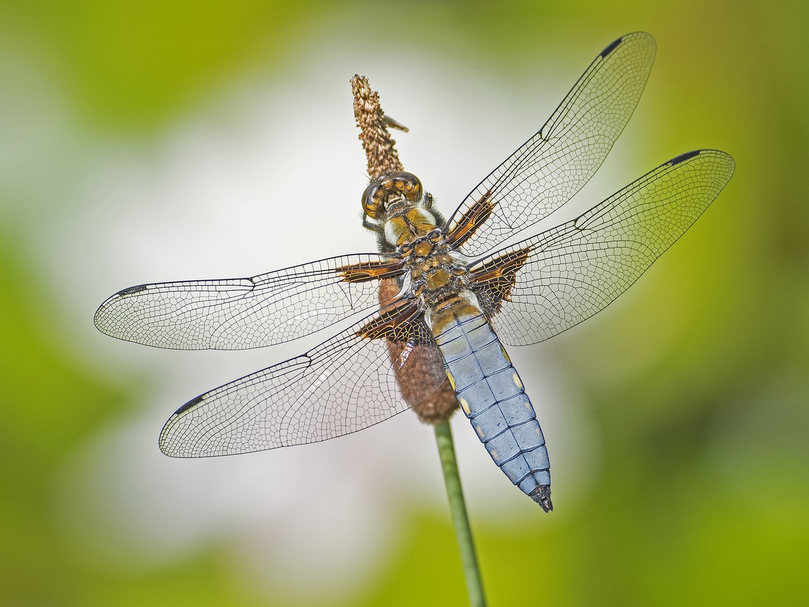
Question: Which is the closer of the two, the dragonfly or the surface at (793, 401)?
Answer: The dragonfly

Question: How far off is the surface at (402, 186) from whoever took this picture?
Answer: 0.107 m

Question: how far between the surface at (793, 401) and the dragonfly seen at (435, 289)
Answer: 0.069 m

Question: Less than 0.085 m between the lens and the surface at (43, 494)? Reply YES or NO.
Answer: NO

